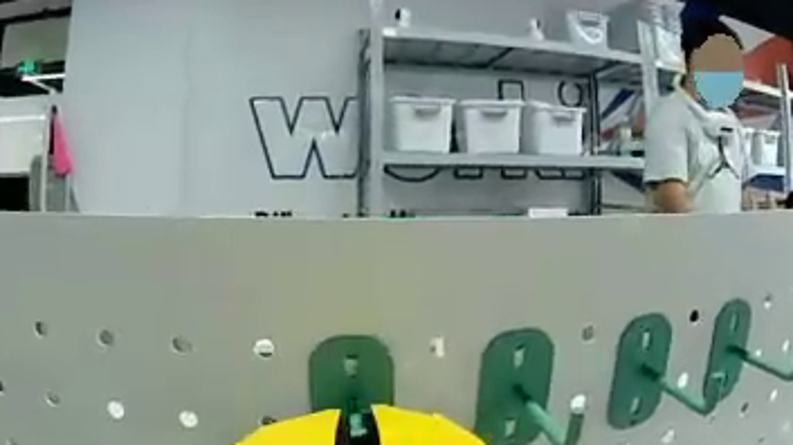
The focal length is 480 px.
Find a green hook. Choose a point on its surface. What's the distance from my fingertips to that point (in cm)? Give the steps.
Where the fingertips would meet: at (338, 370), depth ≈ 12.4 cm
Green hook: at (349, 376), depth ≈ 13.2 cm
Forward = object depth - fingertip depth = 13.2 - 12.4 = 0.8 cm
Right of the fingertips ≈ 0.3 cm
Down from the fingertips ≈ 0.5 cm
Distance = √(forward² + right² + down²) = √(0.8² + 0.3² + 0.5²) = 1.0 cm
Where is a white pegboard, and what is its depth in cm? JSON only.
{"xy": [73, 356], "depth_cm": 13.0}
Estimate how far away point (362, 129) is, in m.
2.66
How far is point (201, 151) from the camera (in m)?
2.58
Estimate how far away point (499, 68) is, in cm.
268.7
